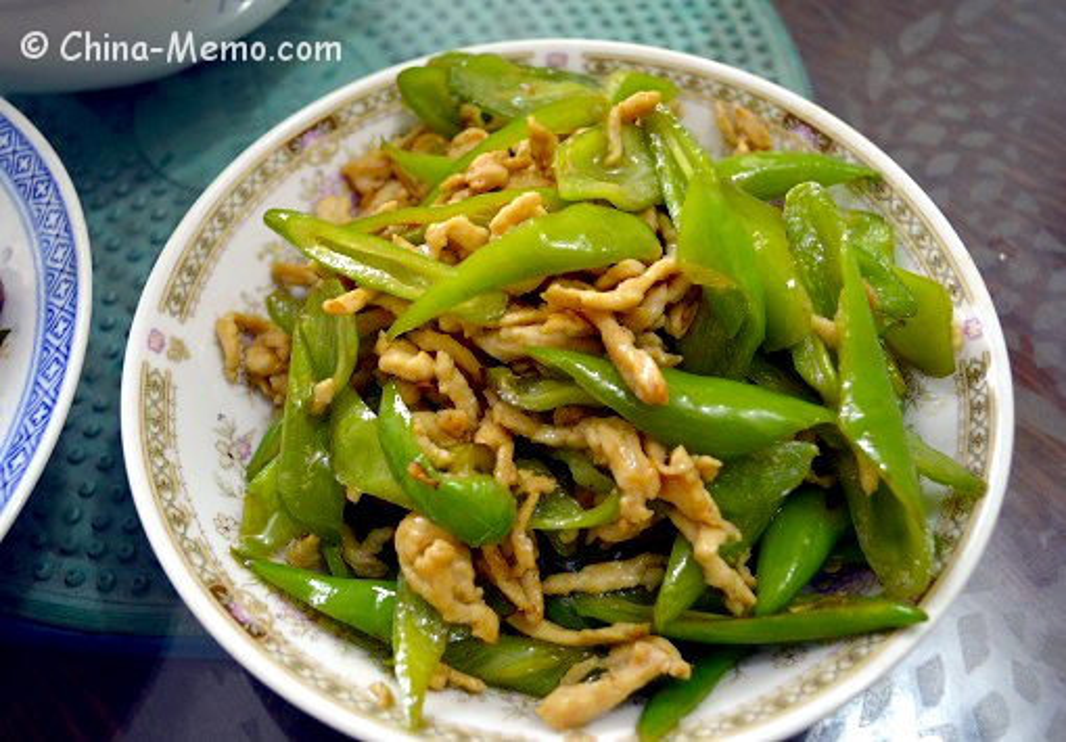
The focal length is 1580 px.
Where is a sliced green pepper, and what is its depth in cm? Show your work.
Location: (885, 448)
Endpoints: (843, 256), (906, 594)
Size in pixels = sqrt((906 - 843)**2 + (594 - 256)**2) = 344 px
Physical size ~ 8.9 cm
Depth = focal length * physical size / size in pixels = 1580 * 8.9 / 344 = 40.9 cm
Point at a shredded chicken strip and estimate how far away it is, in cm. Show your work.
Location: (613, 682)
Endpoints: (544, 720), (676, 648)
Size in pixels = sqrt((676 - 544)**2 + (720 - 648)**2) = 150 px
Physical size ~ 3.8 cm
Depth = focal length * physical size / size in pixels = 1580 * 3.8 / 150 = 40.0 cm
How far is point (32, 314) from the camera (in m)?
0.497
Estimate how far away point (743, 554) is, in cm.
42.2
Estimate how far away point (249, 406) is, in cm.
48.3
